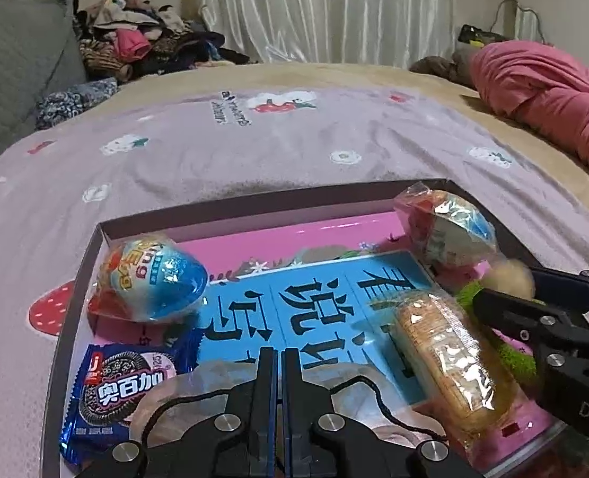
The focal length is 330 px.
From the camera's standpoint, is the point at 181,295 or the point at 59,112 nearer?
the point at 181,295

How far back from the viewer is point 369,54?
228.0 cm

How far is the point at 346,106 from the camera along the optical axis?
0.551m

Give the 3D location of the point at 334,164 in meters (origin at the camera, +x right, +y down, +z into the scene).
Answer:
(0.042, -0.079, 0.338)

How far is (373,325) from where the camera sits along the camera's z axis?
183 mm

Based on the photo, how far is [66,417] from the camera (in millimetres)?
108

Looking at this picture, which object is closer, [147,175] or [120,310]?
[120,310]

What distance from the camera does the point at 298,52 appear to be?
2.083 metres

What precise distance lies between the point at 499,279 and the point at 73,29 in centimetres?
174.5

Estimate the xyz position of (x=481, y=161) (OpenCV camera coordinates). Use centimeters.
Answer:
(24.9, -10.8, 38.0)

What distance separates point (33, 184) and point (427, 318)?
0.469 m

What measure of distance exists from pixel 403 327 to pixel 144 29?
1.762 metres

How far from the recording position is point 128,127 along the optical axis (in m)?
0.489

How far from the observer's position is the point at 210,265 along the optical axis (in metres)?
0.224

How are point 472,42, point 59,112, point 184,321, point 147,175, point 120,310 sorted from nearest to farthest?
point 120,310 → point 184,321 → point 147,175 → point 59,112 → point 472,42

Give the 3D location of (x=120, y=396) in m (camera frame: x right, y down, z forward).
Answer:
(-0.077, 0.068, 0.117)

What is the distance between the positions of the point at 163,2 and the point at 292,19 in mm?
927

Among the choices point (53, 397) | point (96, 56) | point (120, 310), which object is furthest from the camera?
point (96, 56)

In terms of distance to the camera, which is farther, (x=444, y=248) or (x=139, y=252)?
(x=444, y=248)

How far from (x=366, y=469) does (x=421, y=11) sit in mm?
3103

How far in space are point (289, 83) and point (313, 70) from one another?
0.321 meters

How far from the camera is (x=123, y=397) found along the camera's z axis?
0.383 feet

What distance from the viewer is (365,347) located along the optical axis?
0.560 feet
